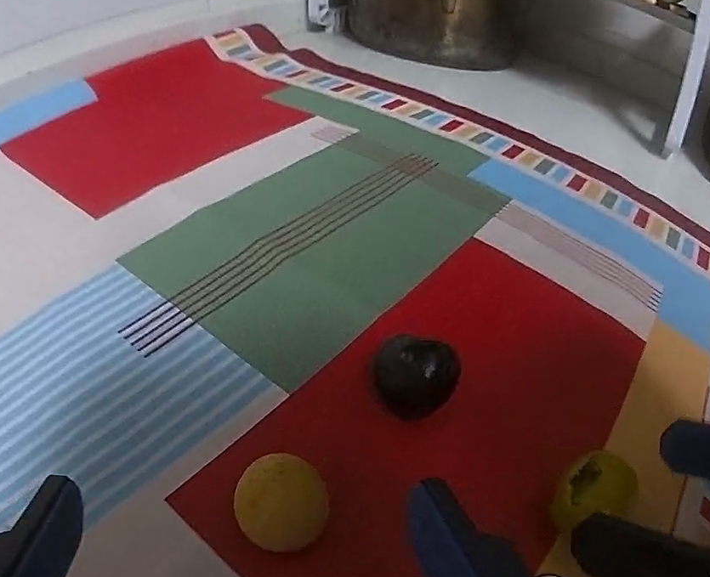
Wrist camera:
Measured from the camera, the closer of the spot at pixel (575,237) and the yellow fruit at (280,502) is the yellow fruit at (280,502).
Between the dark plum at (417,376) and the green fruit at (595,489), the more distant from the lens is the dark plum.
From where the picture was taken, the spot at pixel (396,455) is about 16.0 centimetres away.
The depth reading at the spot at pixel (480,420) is 17.4 centimetres.
